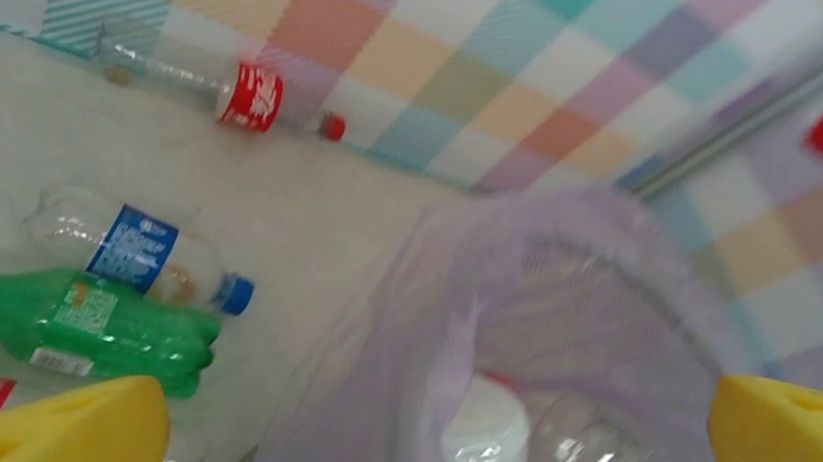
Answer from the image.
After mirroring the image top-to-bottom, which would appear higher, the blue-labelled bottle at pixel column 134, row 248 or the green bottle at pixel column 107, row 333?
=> the green bottle
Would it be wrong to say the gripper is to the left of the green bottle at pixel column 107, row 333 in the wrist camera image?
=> yes
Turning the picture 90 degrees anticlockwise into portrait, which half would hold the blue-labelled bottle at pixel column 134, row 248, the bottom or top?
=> bottom
